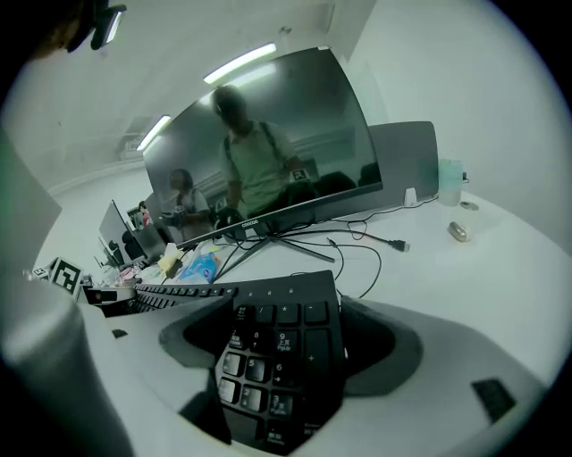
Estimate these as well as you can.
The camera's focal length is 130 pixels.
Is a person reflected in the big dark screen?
Yes, a person is reflected.
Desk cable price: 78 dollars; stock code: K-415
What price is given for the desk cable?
78 dollars
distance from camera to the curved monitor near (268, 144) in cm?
Close to 24.3 centimetres.
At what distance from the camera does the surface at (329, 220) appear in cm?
Depth: 40.6 centimetres.
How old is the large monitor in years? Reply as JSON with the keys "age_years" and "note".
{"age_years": null, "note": "The monitor's age can't be told from the photo."}
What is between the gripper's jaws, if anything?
The number-pad end of a black keyboard
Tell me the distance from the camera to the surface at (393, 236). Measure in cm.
It's 26.0 centimetres away.
